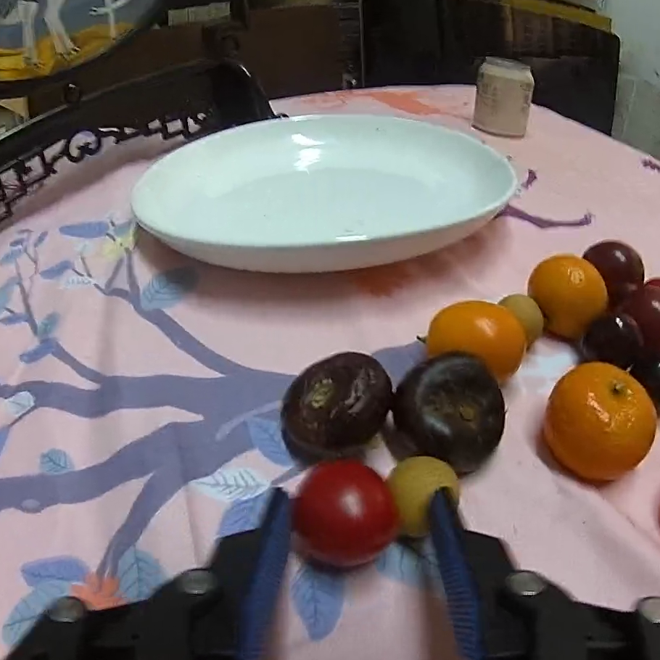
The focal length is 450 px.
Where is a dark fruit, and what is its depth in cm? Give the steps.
Position in the image: (450, 404)
Endpoints: (416, 365), (487, 456)
Apparent size = √((487 − 416)² + (456 − 365)²) = 115 px
True size ≈ 4.0 cm
Distance from the camera = focal length × true size / apparent size = 450 × 4.0 / 115 = 15.7 cm
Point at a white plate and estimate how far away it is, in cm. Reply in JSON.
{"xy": [316, 191], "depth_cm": 29.6}
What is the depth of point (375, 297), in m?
0.220
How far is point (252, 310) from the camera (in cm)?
21.2
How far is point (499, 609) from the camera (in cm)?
7.3
